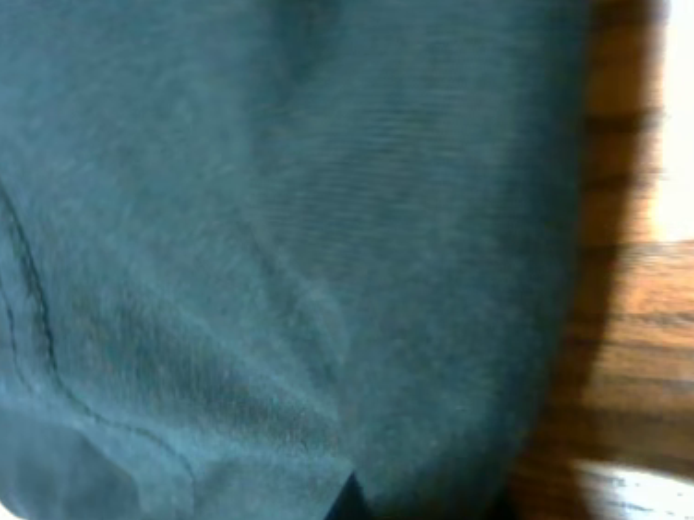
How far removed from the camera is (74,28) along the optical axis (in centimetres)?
11.9

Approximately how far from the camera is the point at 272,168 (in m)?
0.097

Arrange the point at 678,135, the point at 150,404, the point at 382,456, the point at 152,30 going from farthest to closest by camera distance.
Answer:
1. the point at 150,404
2. the point at 152,30
3. the point at 382,456
4. the point at 678,135

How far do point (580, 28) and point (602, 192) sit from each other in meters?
0.019

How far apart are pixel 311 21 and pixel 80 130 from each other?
66 mm

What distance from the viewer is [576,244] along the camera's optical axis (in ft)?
0.243

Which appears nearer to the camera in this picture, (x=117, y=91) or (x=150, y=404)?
(x=117, y=91)

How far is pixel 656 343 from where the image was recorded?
0.072 metres

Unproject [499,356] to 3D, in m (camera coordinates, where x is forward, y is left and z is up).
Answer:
(0.080, -0.021, -0.013)

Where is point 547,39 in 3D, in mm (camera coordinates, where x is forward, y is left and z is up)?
(65, -23, 25)

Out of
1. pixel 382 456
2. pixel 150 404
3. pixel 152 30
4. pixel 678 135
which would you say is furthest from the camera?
pixel 150 404

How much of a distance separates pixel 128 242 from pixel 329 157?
0.201 ft

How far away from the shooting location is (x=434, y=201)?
0.079 m

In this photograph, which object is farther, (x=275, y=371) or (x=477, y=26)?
(x=275, y=371)

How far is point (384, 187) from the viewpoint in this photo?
0.275ft

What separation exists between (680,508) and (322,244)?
65 millimetres

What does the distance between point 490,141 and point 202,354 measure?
0.266 ft

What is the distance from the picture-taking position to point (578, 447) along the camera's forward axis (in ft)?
0.287

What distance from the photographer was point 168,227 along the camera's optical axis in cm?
12.1

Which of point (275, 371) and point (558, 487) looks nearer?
point (558, 487)

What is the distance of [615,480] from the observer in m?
0.085

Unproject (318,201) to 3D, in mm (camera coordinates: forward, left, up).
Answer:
(92, 4, 9)

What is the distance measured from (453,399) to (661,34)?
0.053 m
